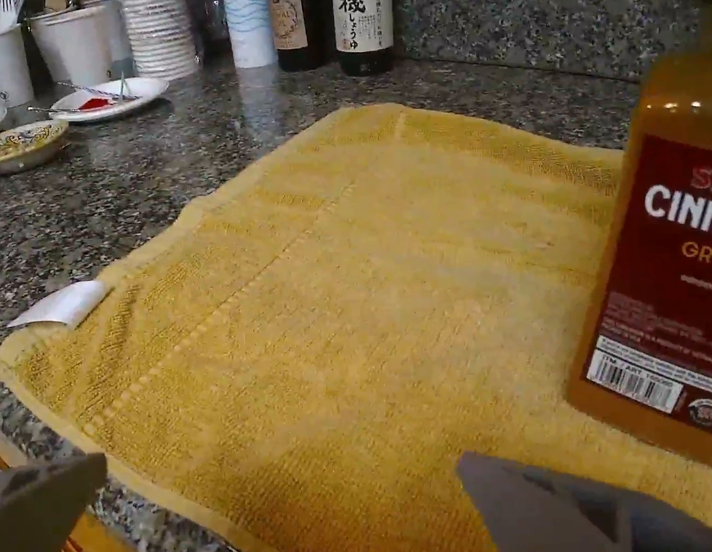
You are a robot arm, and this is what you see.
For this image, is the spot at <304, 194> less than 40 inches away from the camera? Yes
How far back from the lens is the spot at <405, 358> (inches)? Approx. 9.5 inches
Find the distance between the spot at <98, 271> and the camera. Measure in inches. Approx. 12.8 inches
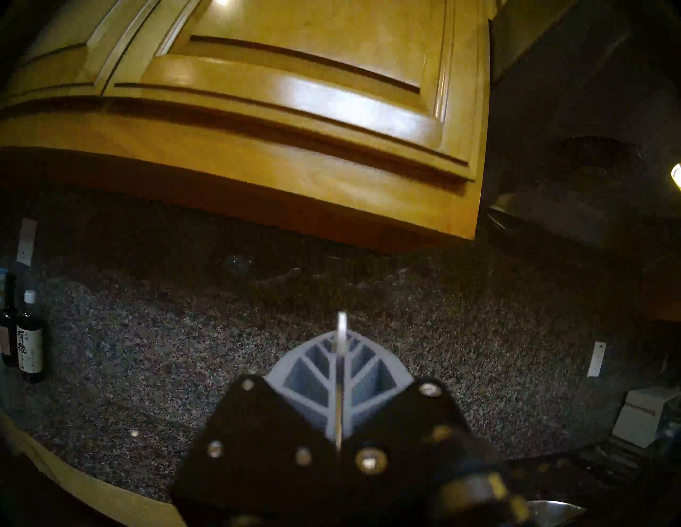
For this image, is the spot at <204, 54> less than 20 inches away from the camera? Yes
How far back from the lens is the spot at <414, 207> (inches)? Approx. 10.6 inches
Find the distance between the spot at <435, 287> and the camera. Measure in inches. Approx. 22.4 inches
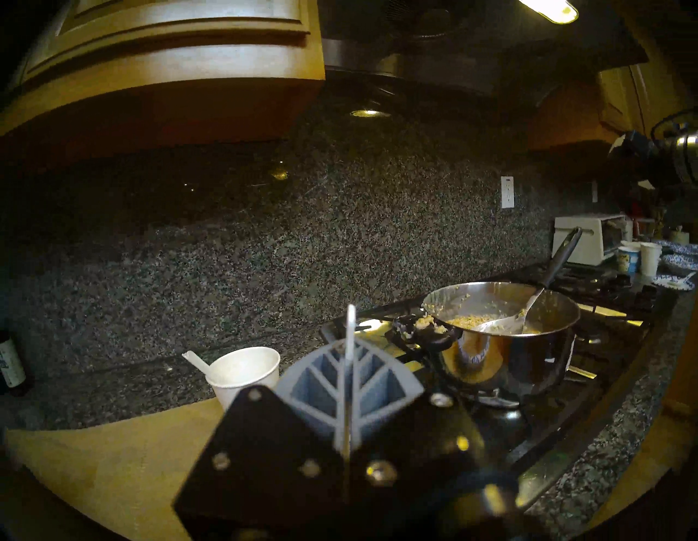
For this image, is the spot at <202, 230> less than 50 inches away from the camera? Yes
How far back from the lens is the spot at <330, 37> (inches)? Approx. 19.7 inches
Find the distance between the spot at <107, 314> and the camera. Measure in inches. Approx. 19.4 inches
